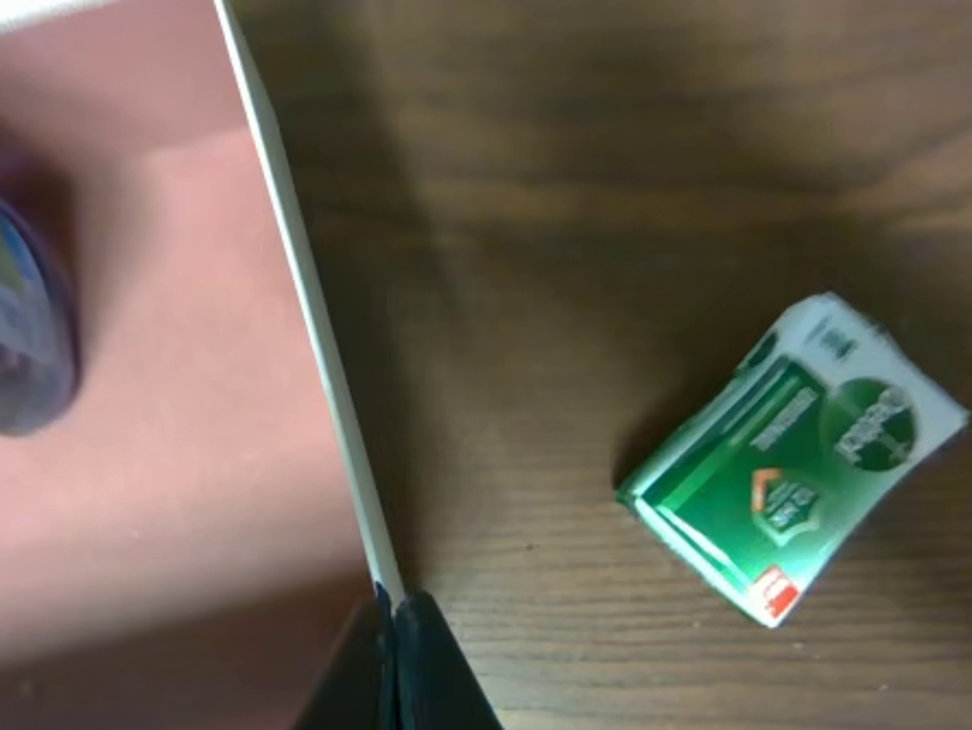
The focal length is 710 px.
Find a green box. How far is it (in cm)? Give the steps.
Pixel: (765, 479)
Opposite edges: (690, 565), (894, 346)
Size in pixels = √((894 - 690)² + (565 - 346)²) = 299 px
Actual size ≈ 8.8 cm
Distance from the camera = focal length · actual size / size in pixels = 710 · 8.8 / 299 = 20.9 cm
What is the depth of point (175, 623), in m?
0.231
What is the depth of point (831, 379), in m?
0.205
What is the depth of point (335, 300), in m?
0.244
